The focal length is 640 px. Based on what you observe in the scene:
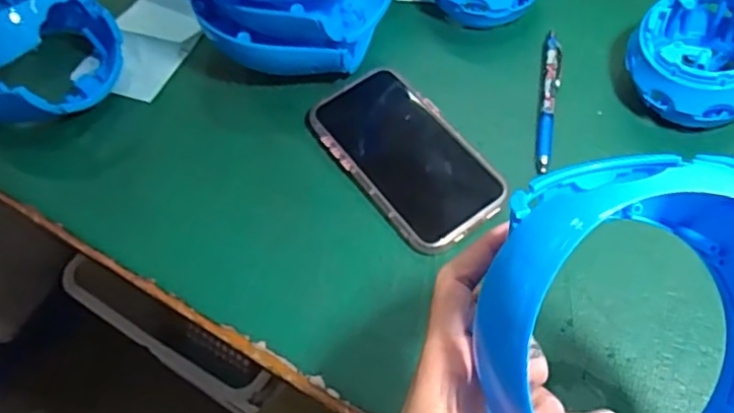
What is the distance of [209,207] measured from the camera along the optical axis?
19.59 inches

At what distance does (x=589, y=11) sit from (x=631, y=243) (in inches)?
9.17

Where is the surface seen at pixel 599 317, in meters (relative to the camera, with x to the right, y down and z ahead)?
(0.152, 0.072, 0.402)

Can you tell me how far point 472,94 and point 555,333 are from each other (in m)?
0.21

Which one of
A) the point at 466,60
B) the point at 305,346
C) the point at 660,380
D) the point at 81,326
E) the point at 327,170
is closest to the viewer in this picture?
the point at 660,380

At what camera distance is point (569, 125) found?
478mm

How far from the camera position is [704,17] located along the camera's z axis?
475mm

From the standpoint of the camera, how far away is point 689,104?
42.8 cm

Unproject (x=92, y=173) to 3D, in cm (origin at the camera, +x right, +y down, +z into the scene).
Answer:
(-20.8, -2.7, 52.6)

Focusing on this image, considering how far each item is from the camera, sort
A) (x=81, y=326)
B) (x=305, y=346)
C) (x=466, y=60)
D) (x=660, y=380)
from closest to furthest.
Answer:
(x=660, y=380), (x=305, y=346), (x=466, y=60), (x=81, y=326)

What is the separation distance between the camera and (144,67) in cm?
58.2

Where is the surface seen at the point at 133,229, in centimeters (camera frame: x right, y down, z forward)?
(-16.8, 1.6, 49.7)

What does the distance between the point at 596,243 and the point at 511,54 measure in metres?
0.20

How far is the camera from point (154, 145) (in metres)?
0.54

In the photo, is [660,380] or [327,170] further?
[327,170]

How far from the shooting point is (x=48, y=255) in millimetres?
1070

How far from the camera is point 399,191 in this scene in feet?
1.53

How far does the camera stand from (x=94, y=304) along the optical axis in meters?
0.94

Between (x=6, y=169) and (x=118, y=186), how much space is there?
0.311ft

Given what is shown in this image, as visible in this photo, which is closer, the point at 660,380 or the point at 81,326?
the point at 660,380

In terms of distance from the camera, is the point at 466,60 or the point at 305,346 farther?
the point at 466,60

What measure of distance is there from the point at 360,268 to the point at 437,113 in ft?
0.47

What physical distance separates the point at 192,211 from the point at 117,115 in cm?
12.7
